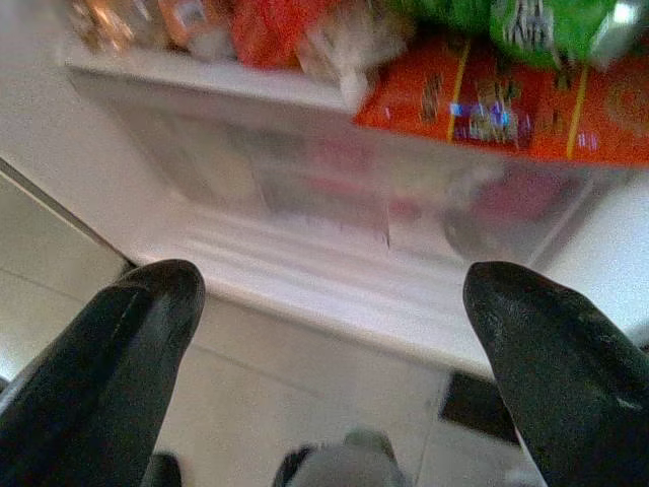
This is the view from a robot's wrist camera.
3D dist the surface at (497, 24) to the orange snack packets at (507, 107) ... 4.5 cm.
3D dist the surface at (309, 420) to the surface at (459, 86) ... 47.0 cm.
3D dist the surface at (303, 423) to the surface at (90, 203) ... 41.0 cm.
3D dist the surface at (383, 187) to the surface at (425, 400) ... 29.7 cm.
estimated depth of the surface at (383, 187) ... 42.7 cm.
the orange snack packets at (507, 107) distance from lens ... 24.2 cm.
